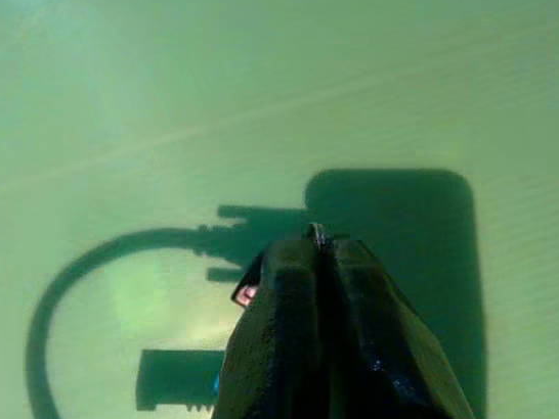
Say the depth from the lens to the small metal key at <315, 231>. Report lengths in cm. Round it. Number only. 11
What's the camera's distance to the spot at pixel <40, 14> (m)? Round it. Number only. 0.14
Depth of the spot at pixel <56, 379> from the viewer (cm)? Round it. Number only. 11
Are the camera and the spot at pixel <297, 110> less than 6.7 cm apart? no
